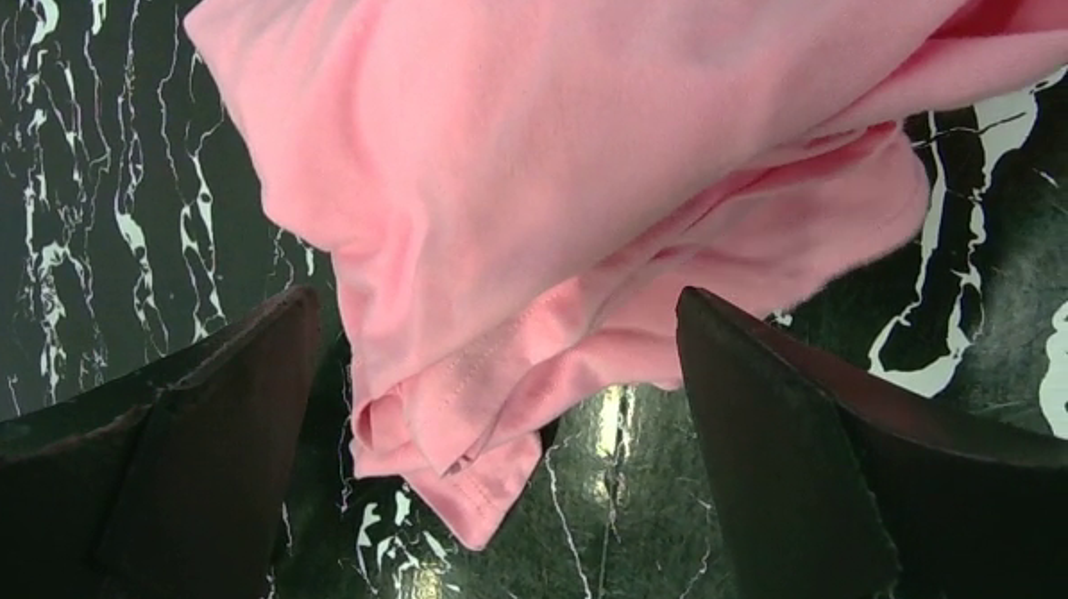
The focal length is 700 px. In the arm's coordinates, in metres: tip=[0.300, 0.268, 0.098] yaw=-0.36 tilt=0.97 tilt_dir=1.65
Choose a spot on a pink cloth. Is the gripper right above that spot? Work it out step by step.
Pink cloth: pixel (544, 108)
Where the gripper would land: (543, 293)
Gap right in the picture ≈ 0.004 m
Gap up in the picture ≈ 0.043 m
Picture right, in the arm's axes = (cos(yaw), sin(yaw)) = (cos(-0.36), sin(-0.36)) = (0.936, -0.352)
Picture up, in the arm's axes = (-sin(yaw), cos(yaw)) = (0.352, 0.936)
Move = gap right × picture right + gap up × picture up = 0.004 × (0.936, -0.352) + 0.043 × (0.352, 0.936) = (0.019, 0.039) m
Goal = tip + move = (0.300, 0.268) + (0.019, 0.039) = (0.319, 0.307) m
Length of the move = √(0.019² + 0.039²) = 0.043 m
Lined up (within 0.02 m)? 0.043 ≥ 0.02, so no
